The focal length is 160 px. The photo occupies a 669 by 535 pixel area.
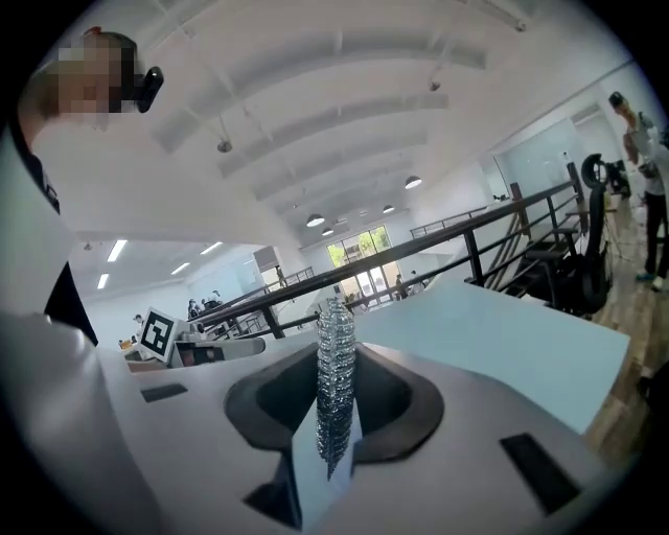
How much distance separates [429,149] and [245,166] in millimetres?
4911

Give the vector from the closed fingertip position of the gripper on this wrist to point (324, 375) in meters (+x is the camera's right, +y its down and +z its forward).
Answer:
(-0.002, 0.020, -0.015)

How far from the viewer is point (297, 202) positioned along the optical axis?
4971mm

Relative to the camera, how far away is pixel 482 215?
826 millimetres

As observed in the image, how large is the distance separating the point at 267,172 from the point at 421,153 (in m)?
4.579

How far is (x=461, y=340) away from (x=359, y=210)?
20.073ft

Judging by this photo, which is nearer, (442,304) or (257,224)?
(442,304)

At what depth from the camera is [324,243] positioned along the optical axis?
6620 mm

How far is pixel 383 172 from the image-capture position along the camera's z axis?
477.4 cm

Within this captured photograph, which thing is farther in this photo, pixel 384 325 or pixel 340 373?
pixel 384 325

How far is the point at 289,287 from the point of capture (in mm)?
939

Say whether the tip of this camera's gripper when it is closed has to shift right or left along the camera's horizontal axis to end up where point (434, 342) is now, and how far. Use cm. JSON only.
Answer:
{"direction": "right", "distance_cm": 30.1}

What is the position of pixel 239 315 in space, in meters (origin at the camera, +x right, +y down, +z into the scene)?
(-0.687, 0.351, 0.974)

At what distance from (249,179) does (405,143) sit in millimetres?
4156

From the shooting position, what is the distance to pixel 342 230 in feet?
21.085

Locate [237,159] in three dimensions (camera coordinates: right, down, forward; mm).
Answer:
(-2000, -2104, 2488)

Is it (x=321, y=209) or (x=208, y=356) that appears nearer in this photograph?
(x=208, y=356)

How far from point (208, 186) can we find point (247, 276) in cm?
354.0

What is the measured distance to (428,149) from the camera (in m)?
3.705

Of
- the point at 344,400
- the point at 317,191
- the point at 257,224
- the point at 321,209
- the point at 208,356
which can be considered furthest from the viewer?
the point at 321,209

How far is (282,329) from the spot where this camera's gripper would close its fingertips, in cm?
101.1

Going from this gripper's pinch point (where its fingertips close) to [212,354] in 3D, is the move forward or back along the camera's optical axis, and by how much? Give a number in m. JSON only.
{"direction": "forward", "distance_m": 0.060}

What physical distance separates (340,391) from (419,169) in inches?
244.14

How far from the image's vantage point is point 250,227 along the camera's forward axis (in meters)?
3.727

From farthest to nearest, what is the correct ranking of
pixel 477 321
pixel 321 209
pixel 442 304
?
pixel 321 209, pixel 442 304, pixel 477 321

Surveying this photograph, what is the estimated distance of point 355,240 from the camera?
20.933 feet

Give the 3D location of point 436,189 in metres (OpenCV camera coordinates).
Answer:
(3.226, -2.482, 4.435)
